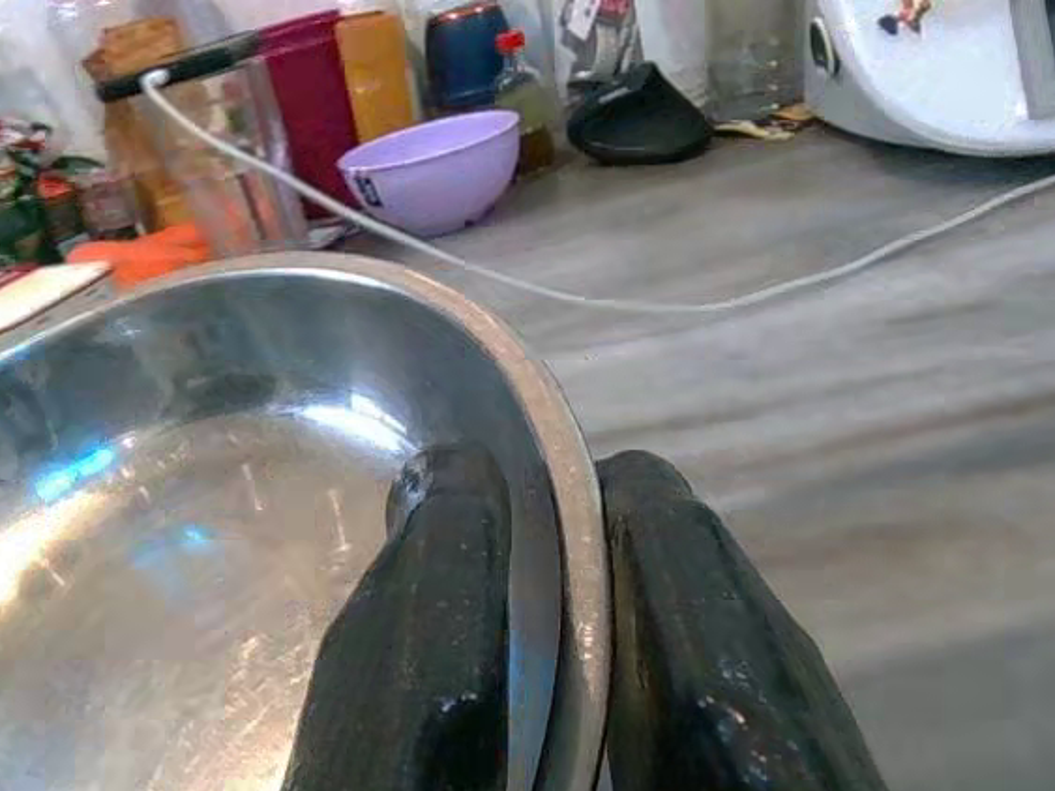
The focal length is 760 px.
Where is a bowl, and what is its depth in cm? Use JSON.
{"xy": [430, 179], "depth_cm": 50.1}
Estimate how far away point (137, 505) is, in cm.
17.0
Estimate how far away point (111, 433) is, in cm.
17.5
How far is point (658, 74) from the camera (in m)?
0.564
